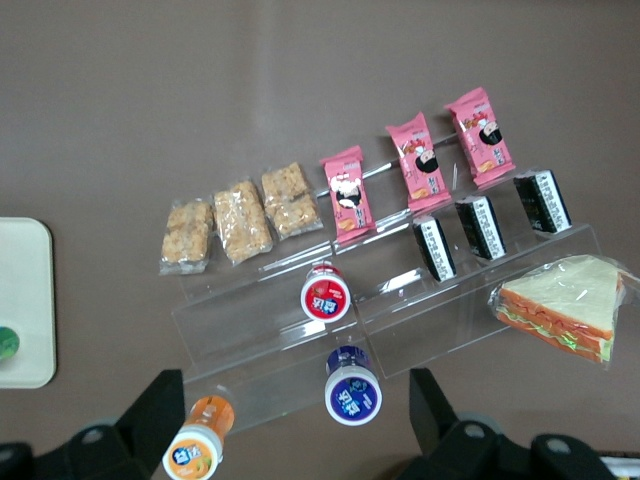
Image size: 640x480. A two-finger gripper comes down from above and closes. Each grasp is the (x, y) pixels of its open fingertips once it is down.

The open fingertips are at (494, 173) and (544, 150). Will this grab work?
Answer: No

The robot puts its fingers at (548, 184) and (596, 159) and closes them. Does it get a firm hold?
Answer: No

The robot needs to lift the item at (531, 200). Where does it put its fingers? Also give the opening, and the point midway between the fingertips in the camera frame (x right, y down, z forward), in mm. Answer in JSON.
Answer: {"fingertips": [[512, 215], [566, 194]], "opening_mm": 71, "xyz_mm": [268, -44, 476]}

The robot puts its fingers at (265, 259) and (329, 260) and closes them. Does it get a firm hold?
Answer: No

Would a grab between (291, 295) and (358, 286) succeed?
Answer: Yes

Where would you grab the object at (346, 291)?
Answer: [[293, 293], [356, 292]]

